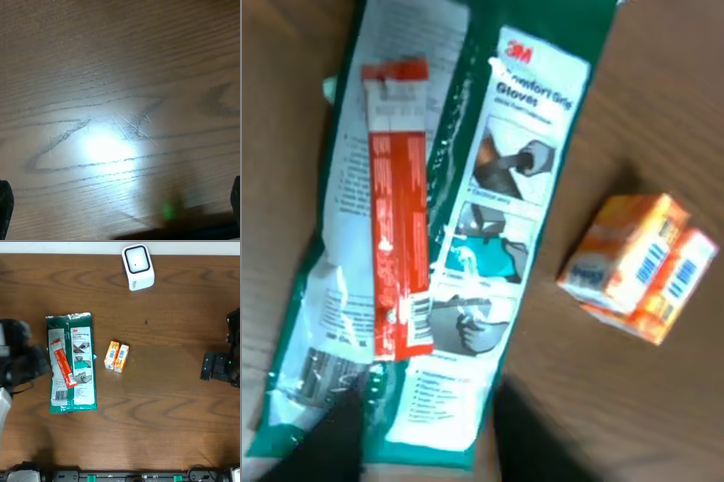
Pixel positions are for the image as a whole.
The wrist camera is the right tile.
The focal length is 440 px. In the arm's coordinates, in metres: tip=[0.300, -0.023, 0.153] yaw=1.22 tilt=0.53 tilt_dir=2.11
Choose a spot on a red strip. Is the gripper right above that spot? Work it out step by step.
Red strip: pixel (399, 229)
Spot straight below the gripper: (331, 292)
Gap right in the image ≈ 0.033 m
Gap up in the image ≈ 0.033 m
Image right, in the arm's axes = (cos(yaw), sin(yaw)) = (cos(1.22), sin(1.22)) = (0.344, 0.939)
Image up, in the arm's axes = (-sin(yaw), cos(yaw)) = (-0.939, 0.344)
Move = gap right * image right + gap up * image up = 0.033 * (0.344, 0.939) + 0.033 * (-0.939, 0.344) = (-0.020, 0.042) m
New position = tip + move = (0.300, -0.023) + (-0.020, 0.042) = (0.280, 0.019) m
Length of the move = sqrt((-0.020)^2 + 0.042^2) = 0.047 m
Lined up (within 0.02 m)? 0.047 >= 0.02, so no
